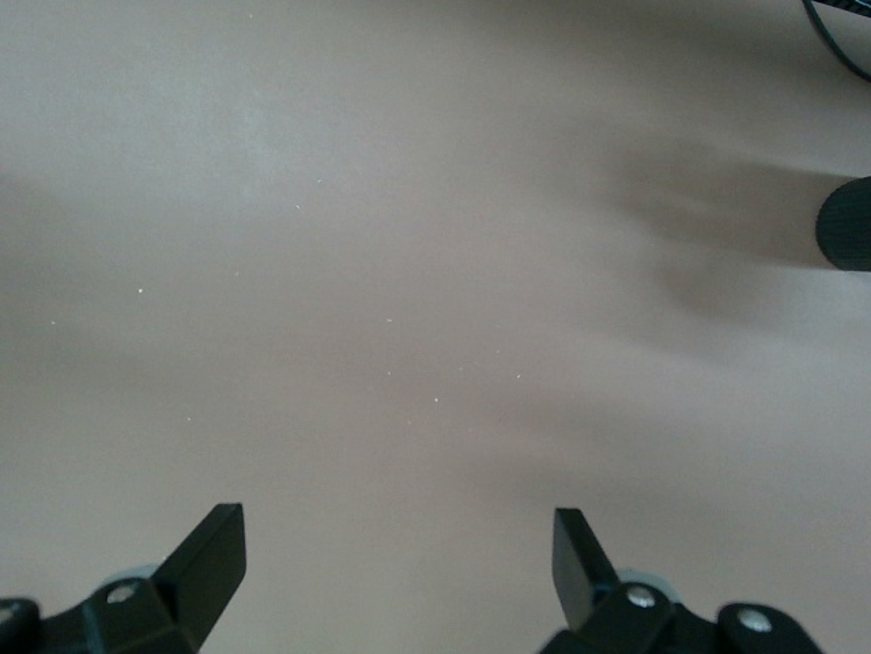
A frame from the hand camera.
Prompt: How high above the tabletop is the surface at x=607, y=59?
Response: Measured up from the tabletop, the surface at x=607, y=59 is at 0.0 cm.

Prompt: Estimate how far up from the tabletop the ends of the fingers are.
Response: The tool tip's height over the tabletop is 40.1 cm.

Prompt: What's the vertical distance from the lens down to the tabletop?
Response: The lens's height over the tabletop is 55.4 cm.

